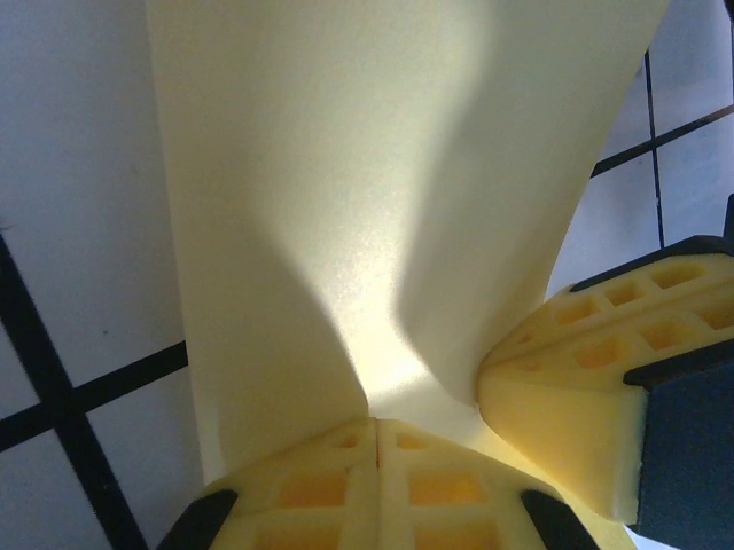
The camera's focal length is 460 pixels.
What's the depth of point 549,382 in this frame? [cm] approximately 9.7 cm
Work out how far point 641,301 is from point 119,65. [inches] approximately 4.4 in
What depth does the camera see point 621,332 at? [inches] approximately 3.9 in
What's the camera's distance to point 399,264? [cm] approximately 9.5 cm
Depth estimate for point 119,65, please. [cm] approximately 6.4 cm
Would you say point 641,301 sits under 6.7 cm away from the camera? no
